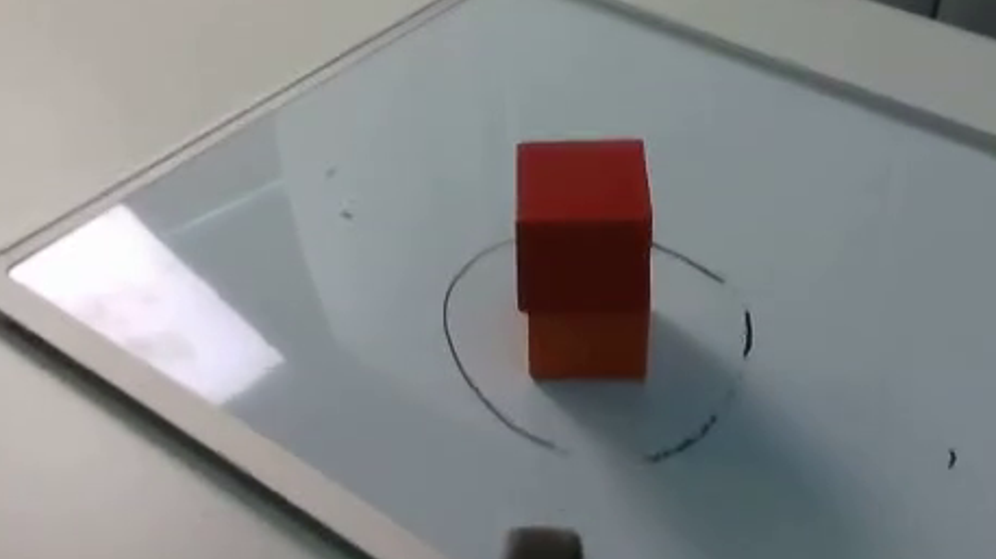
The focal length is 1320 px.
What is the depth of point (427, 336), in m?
0.571
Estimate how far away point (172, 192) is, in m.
0.658
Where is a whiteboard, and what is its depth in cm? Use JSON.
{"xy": [901, 503], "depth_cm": 50.0}
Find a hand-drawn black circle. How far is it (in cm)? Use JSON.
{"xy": [677, 425], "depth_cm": 53.0}
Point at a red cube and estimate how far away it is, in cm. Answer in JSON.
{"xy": [581, 188], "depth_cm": 49.0}
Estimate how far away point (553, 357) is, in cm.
53.9
